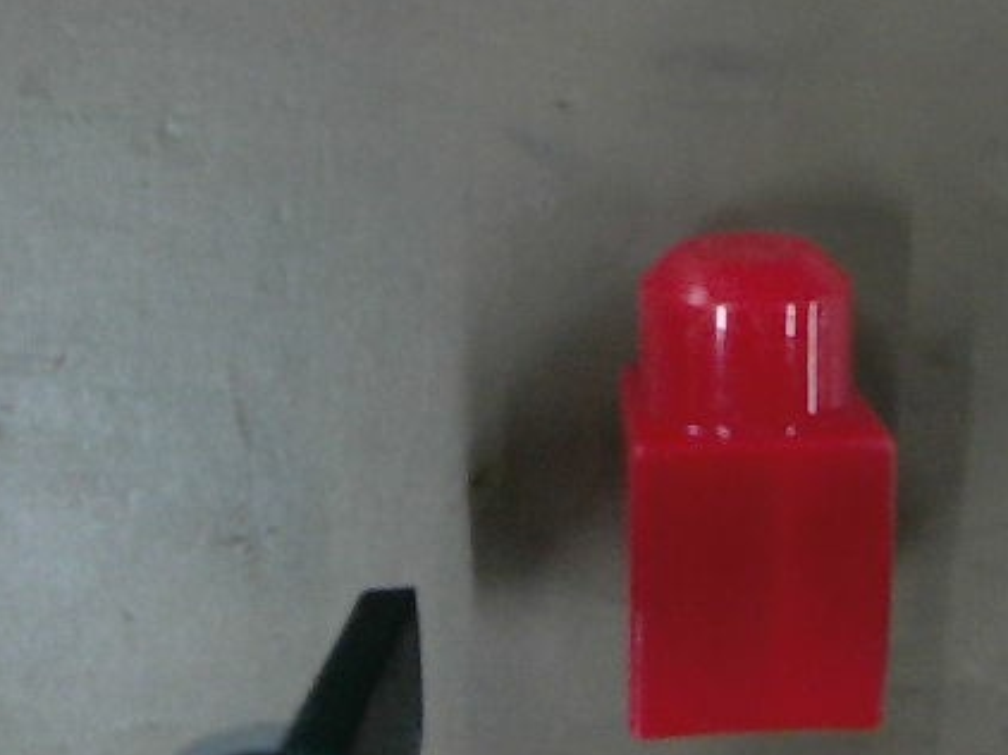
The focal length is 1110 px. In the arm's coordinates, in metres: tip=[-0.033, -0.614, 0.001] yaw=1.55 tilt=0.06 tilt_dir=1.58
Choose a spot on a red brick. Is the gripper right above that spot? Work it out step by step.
Red brick: at (760, 522)
Where the gripper would land: (717, 619)
Gap right in the image ~ 0.001 m
Gap up in the image ~ 0.026 m
Image right, in the arm's axes = (cos(yaw), sin(yaw)) = (cos(1.55), sin(1.55)) = (0.021, 1.000)
Image up, in the arm's axes = (-sin(yaw), cos(yaw)) = (-1.000, 0.021)
Move = gap right * image right + gap up * image up = 0.001 * (0.021, 1.000) + 0.026 * (-1.000, 0.021) = (-0.026, 0.002) m
Target = tip + move = (-0.033, -0.614) + (-0.026, 0.002) = (-0.059, -0.612) m
Length of the move = sqrt((-0.026)**2 + 0.002**2) = 0.026 m
Lined up (within 0.02 m)? 0.026 >= 0.02, so no
